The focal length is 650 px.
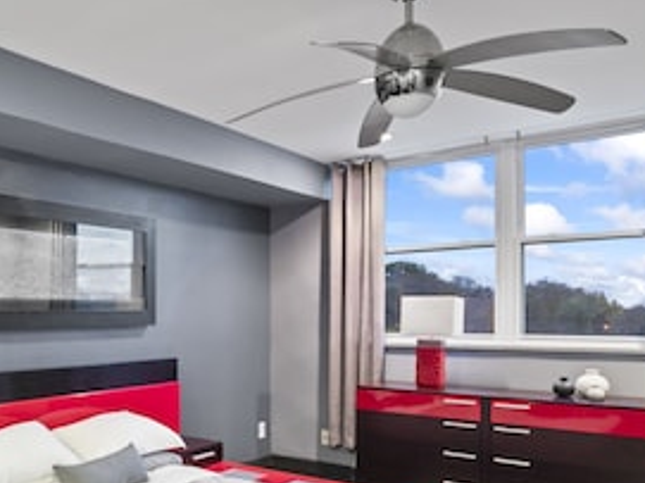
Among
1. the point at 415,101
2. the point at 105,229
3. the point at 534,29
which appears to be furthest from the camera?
the point at 105,229

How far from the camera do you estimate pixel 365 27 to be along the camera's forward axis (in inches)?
118

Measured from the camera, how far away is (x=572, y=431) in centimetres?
422

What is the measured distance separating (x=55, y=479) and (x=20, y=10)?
6.77ft

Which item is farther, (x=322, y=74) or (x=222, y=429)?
(x=222, y=429)

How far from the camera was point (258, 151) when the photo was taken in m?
4.68

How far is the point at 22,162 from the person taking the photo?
350 centimetres

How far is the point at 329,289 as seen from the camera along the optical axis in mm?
5490

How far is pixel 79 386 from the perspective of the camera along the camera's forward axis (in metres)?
3.65

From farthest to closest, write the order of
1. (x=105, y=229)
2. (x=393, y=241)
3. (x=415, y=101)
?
1. (x=393, y=241)
2. (x=105, y=229)
3. (x=415, y=101)

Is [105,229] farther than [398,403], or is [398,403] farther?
[398,403]

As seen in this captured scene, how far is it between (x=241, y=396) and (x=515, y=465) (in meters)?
2.06

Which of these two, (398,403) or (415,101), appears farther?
(398,403)

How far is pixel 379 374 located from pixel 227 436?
1.27 metres

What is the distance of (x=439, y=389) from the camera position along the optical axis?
4.80 meters

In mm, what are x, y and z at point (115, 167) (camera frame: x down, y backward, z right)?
(-469, -3996, -1298)

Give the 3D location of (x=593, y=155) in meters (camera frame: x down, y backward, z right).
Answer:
(-0.51, -5.01, 1.68)

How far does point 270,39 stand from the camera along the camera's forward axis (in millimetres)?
3016

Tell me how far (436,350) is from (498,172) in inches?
52.6

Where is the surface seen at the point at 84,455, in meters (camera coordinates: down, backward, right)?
(1.11, -3.10, -1.22)

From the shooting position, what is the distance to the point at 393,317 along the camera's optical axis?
17.8 ft

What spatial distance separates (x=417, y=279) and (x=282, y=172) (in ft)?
4.54

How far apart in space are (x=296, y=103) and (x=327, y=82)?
0.34 metres
